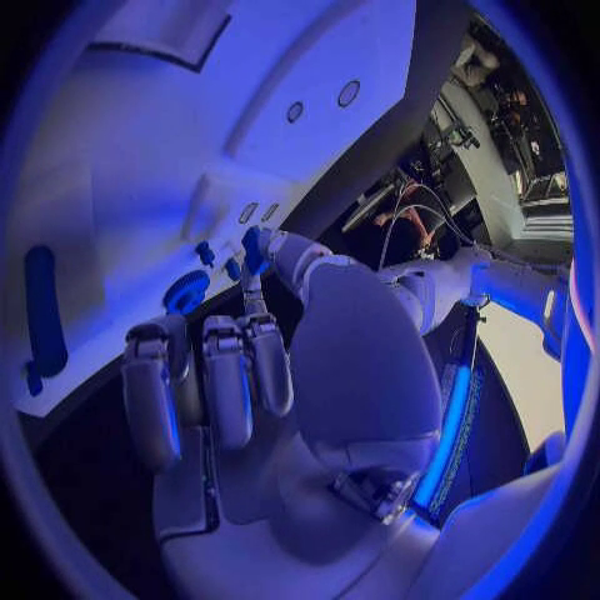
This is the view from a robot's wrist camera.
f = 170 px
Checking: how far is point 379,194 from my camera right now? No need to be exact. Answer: 120 centimetres.
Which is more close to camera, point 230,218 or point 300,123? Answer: Point 300,123.
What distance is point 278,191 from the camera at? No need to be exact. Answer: 15 centimetres.
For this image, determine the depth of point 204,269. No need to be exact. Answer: 19 centimetres.
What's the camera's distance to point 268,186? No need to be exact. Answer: 14 centimetres.
